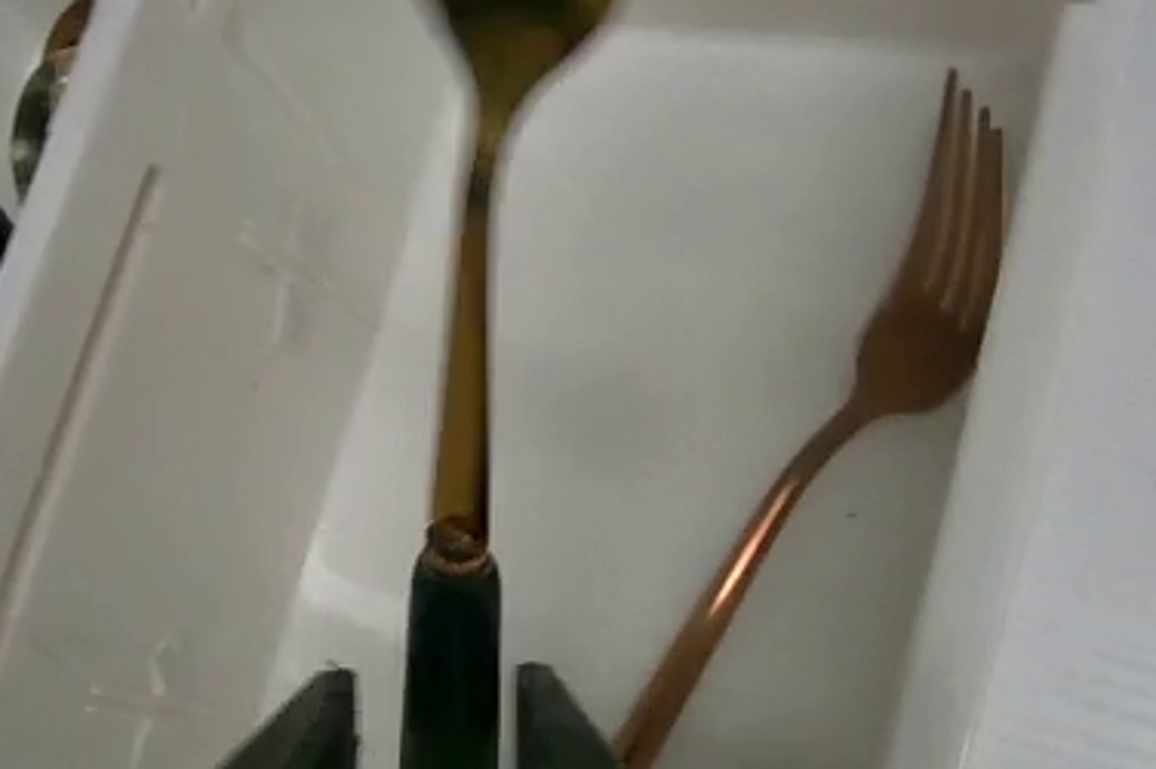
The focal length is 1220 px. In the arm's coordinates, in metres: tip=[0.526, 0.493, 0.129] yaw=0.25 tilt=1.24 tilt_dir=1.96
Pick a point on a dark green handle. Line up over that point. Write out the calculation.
Dark green handle: pixel (450, 742)
Spot straight below the gripper: (437, 695)
Offset right in the image ≈ 0.003 m
Offset up in the image ≈ -0.007 m
Image right, in the arm's axes = (cos(yaw), sin(yaw)) = (cos(0.25), sin(0.25)) = (0.969, 0.247)
Image up, in the arm's axes = (-sin(yaw), cos(yaw)) = (-0.247, 0.969)
Move = offset right * image right + offset up * image up = 0.003 * (0.969, 0.247) + (-0.007) * (-0.247, 0.969) = (0.005, -0.006) m
Goal = tip + move = (0.526, 0.493) + (0.005, -0.006) = (0.531, 0.487) m
Length of the move = sqrt(0.005^2 + (-0.006)^2) = 0.008 m
Lined up to begin with (within 0.02 m)? 0.008 < 0.02, so yes
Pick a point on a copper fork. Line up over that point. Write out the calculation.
Copper fork: pixel (926, 327)
Spot straight below the gripper: (437, 695)
Offset right in the image ≈ 0.062 m
Offset up in the image ≈ 0.073 m
Image right, in the arm's axes = (cos(yaw), sin(yaw)) = (cos(0.25), sin(0.25)) = (0.969, 0.247)
Image up, in the arm's axes = (-sin(yaw), cos(yaw)) = (-0.247, 0.969)
Move = offset right * image right + offset up * image up = 0.062 * (0.969, 0.247) + 0.073 * (-0.247, 0.969) = (0.042, 0.086) m
Goal = tip + move = (0.526, 0.493) + (0.042, 0.086) = (0.568, 0.579) m
Length of the move = sqrt(0.042^2 + 0.086^2) = 0.096 m
Lined up to begin with (within 0.02 m)? 0.096 >= 0.02, so no
